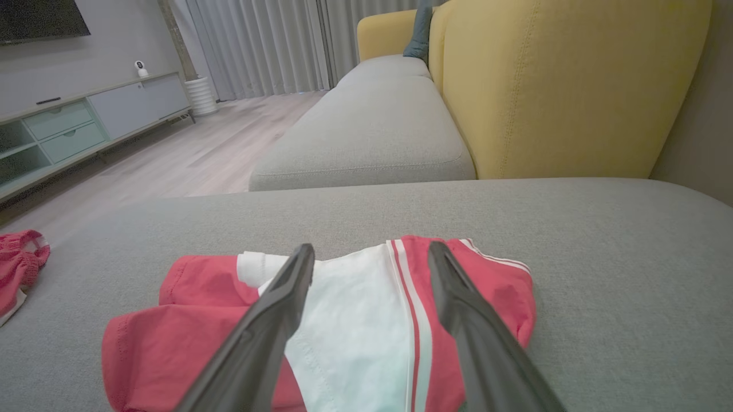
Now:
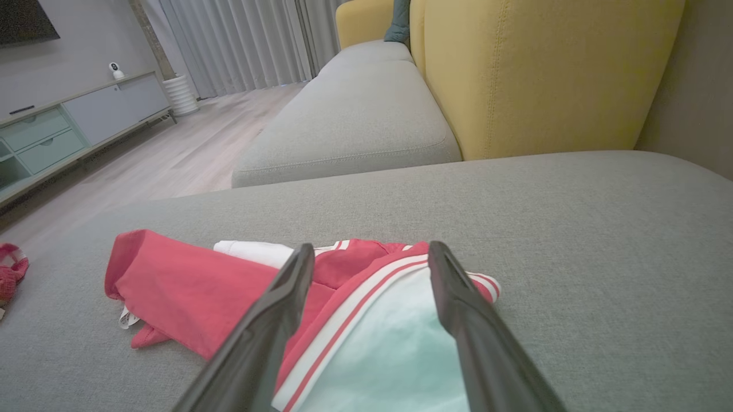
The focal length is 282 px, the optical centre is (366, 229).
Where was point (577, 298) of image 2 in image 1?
[590, 323]
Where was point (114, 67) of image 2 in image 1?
[140, 65]
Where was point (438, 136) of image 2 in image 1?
[454, 153]
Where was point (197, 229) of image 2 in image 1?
[217, 229]
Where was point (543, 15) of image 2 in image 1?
[566, 43]
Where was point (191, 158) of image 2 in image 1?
[207, 158]
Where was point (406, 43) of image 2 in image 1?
[425, 60]
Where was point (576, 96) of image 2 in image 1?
[594, 123]
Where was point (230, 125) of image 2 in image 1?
[247, 128]
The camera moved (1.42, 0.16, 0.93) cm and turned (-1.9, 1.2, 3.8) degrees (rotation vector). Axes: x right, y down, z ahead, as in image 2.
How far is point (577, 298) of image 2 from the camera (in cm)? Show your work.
In image 1: (590, 323)
Lens distortion: small
With the camera's turn undone = (590, 323) rotated by (1.9, -1.2, -3.8) degrees = (584, 297)
Disparity in x = 584 - 577 = 7 px, too small to triangulate
Estimated depth ≈ 22.3 cm
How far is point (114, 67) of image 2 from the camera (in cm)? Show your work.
In image 1: (140, 65)
Lens distortion: too large to triangulate
Estimated depth ≈ 246.0 cm
